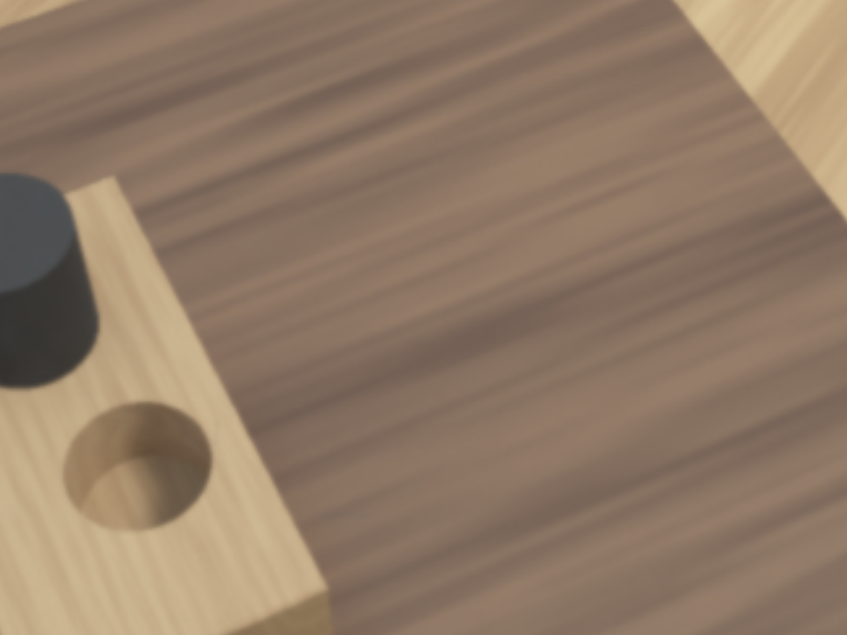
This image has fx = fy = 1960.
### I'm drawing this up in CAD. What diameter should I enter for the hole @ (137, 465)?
0.8 inches

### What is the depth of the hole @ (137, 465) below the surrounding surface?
0.6 inches

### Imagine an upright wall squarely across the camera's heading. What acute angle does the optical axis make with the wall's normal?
55 degrees

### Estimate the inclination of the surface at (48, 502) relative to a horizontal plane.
0 degrees

